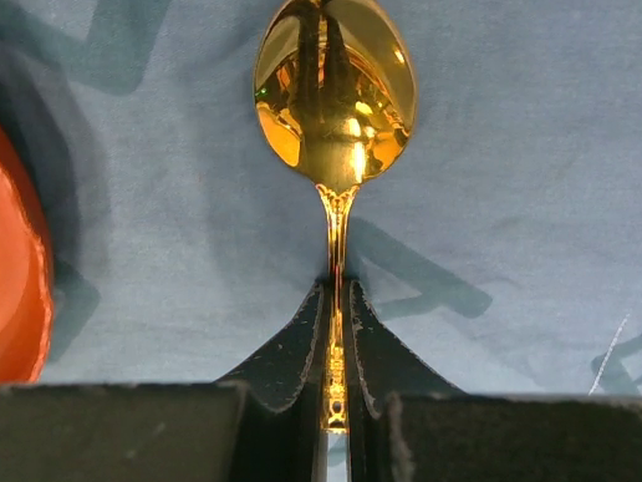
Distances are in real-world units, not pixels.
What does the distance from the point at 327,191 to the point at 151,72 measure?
0.151ft

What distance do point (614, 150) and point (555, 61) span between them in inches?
1.27

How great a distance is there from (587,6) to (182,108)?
0.09 m

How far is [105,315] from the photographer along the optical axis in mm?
147

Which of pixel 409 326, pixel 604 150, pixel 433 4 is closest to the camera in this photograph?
pixel 433 4

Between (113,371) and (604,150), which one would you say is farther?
(113,371)

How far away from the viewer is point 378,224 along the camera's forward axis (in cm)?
13.2

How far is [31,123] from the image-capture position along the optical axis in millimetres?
109

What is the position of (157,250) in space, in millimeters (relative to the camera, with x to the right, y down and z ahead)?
(-44, 3, 133)

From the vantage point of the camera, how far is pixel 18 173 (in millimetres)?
102

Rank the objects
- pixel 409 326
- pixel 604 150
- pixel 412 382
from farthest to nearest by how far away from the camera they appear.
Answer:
pixel 409 326, pixel 604 150, pixel 412 382

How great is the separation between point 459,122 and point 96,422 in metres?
0.10

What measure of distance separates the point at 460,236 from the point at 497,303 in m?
0.03

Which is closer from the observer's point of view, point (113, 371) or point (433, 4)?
point (433, 4)

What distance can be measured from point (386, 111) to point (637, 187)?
79 millimetres

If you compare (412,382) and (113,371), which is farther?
(113,371)

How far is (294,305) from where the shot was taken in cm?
14.9

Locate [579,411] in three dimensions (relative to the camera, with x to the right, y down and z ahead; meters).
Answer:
(0.018, 0.012, 0.032)

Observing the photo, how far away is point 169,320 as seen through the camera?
15.0 cm

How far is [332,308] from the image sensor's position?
0.411ft

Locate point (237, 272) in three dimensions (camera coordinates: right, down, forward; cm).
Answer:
(-2.3, 0.9, 13.9)

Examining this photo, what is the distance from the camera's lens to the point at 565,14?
0.10 meters

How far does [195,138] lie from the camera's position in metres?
0.11
